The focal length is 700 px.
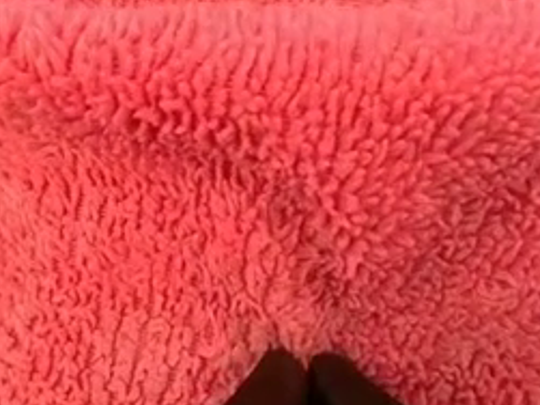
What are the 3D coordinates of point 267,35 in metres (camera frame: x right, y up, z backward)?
(0.000, 0.022, -0.095)

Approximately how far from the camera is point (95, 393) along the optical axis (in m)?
0.10

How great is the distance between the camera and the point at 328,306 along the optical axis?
10.2cm

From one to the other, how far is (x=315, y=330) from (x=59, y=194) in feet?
0.14

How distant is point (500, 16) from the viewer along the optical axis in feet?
0.31

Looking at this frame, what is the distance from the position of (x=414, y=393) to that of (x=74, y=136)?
0.06 metres

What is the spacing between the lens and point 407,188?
97mm

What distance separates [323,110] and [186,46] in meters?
0.02

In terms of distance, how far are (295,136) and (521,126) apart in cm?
3.0

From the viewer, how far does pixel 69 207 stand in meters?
0.10

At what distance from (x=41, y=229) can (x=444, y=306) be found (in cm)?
6.1

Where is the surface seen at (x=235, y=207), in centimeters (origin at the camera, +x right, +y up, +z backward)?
(-0.5, -0.1, -10.0)

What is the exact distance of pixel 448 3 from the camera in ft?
0.32

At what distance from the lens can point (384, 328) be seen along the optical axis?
0.10 metres

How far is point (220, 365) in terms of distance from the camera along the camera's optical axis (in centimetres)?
10.3

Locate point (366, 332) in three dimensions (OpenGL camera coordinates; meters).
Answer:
(0.014, -0.019, -0.102)

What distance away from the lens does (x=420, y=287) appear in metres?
0.10
